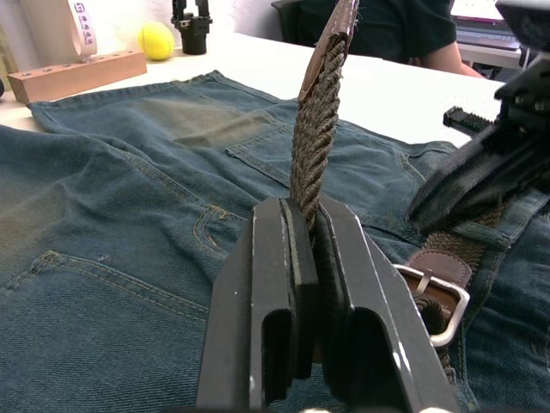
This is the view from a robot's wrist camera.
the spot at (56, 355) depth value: 7 inches.
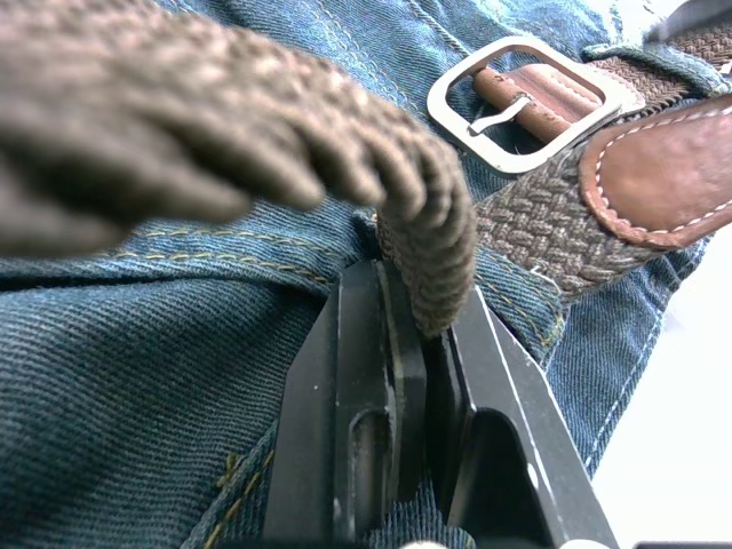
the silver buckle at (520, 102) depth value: 5 inches.
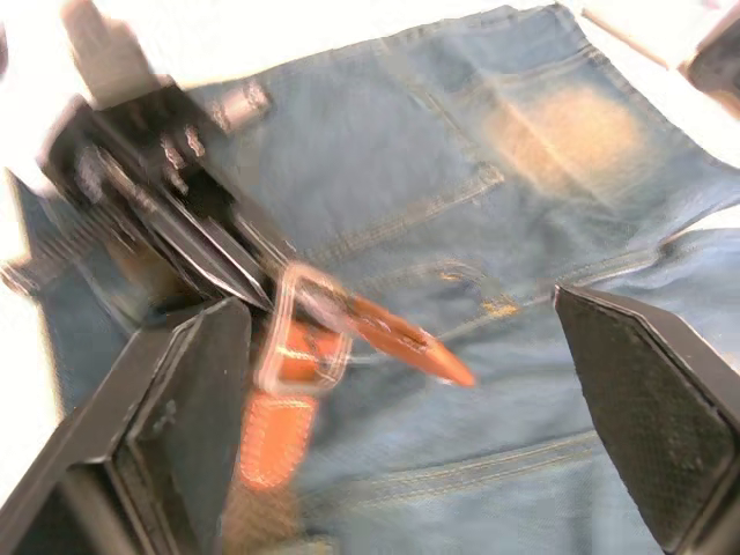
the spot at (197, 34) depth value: 13 inches.
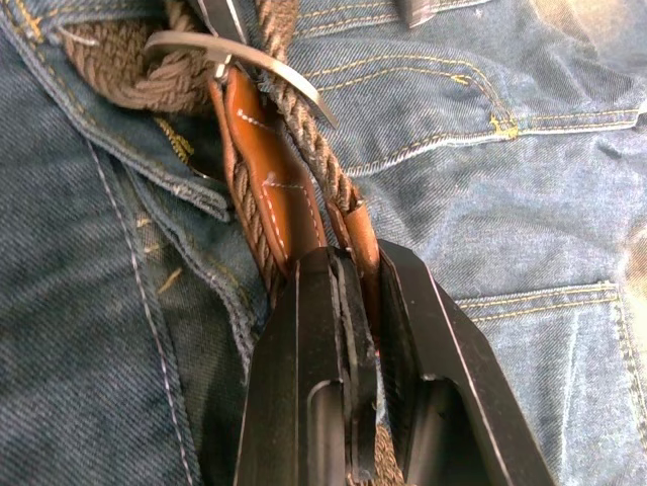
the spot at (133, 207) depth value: 4 inches.
